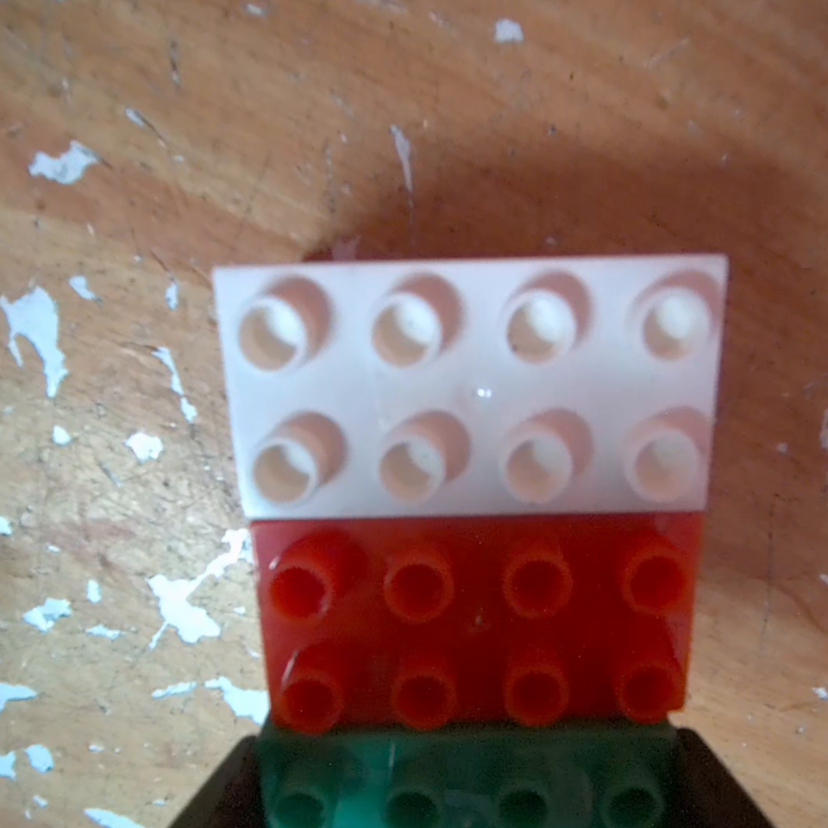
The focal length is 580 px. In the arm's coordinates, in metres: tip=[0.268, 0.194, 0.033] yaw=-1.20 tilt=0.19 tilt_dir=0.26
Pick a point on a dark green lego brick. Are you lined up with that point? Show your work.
Dark green lego brick: at (507, 818)
Spot straight below the gripper: (474, 766)
Offset right in the image ~ 0.004 m
Offset up in the image ~ 0.000 m
Image right, in the arm's axes = (cos(yaw), sin(yaw)) = (cos(-1.20), sin(-1.20)) = (0.362, -0.932)
Image up, in the arm's axes = (-sin(yaw), cos(yaw)) = (0.932, 0.362)
Move = offset right * image right + offset up * image up = 0.004 * (0.362, -0.932) + 0.000 * (0.932, 0.362) = (0.001, -0.004) m
New position = tip + move = (0.268, 0.194) + (0.001, -0.004) = (0.269, 0.190) m
Length of the move = sqrt(0.001**2 + (-0.004)**2) = 0.004 m
Lined up (within 0.02 m)? 0.004 < 0.02, so yes
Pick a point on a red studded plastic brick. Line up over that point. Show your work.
Red studded plastic brick: at (427, 621)
Spot straight below the gripper: (474, 766)
Offset right in the image ~ -0.008 m
Offset up in the image ~ 0.028 m
Image right, in the arm's axes = (cos(yaw), sin(yaw)) = (cos(-1.20), sin(-1.20)) = (0.362, -0.932)
Image up, in the arm's axes = (-sin(yaw), cos(yaw)) = (0.932, 0.362)
Move = offset right * image right + offset up * image up = -0.008 * (0.362, -0.932) + 0.028 * (0.932, 0.362) = (0.023, 0.018) m
New position = tip + move = (0.268, 0.194) + (0.023, 0.018) = (0.291, 0.212) m
Length of the move = sqrt(0.023**2 + 0.018**2) = 0.029 m
Lined up before the move (within 0.02 m)? 0.029 >= 0.02, so no
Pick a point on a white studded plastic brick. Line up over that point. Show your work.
White studded plastic brick: at (449, 387)
Spot straight below the gripper: (474, 766)
Offset right in the image ~ -0.004 m
Offset up in the image ~ 0.059 m
Image right, in the arm's axes = (cos(yaw), sin(yaw)) = (cos(-1.20), sin(-1.20)) = (0.362, -0.932)
Image up, in the arm's axes = (-sin(yaw), cos(yaw)) = (0.932, 0.362)
Move = offset right * image right + offset up * image up = -0.004 * (0.362, -0.932) + 0.059 * (0.932, 0.362) = (0.054, 0.025) m
New position = tip + move = (0.268, 0.194) + (0.054, 0.025) = (0.322, 0.219) m
Length of the move = sqrt(0.054**2 + 0.025**2) = 0.060 m
Lined up before the move (within 0.02 m)? 0.060 >= 0.02, so no
